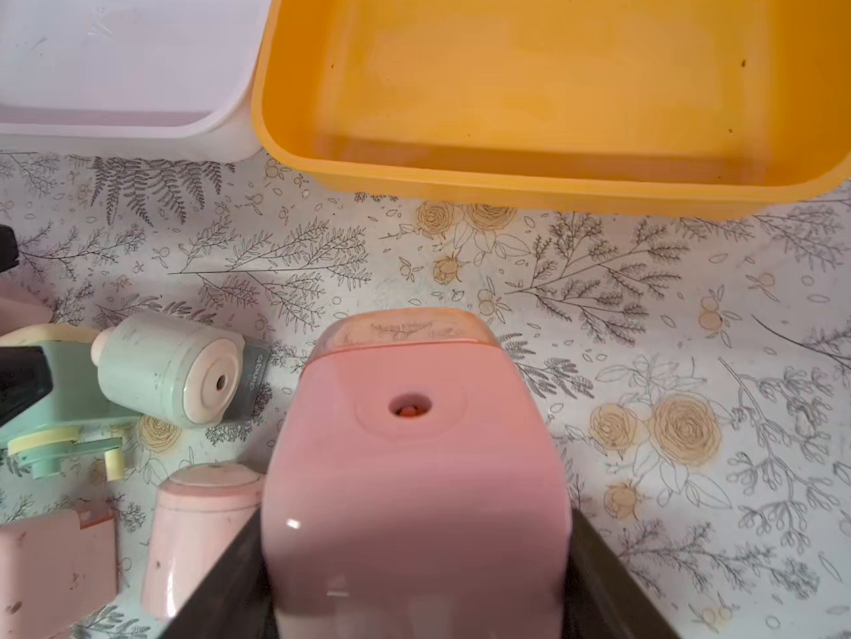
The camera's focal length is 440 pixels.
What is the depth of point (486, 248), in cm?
31.9
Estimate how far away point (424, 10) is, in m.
0.37
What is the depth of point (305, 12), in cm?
33.9
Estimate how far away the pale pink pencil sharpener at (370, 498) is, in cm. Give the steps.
Actual size ≈ 4.9 cm
Edge pixels: (264, 498), (567, 498)
Size in pixels = 567 - 264 = 303 px
Distance from the camera = focal length * actual size / size in pixels = 440 * 4.9 / 303 = 7.1 cm
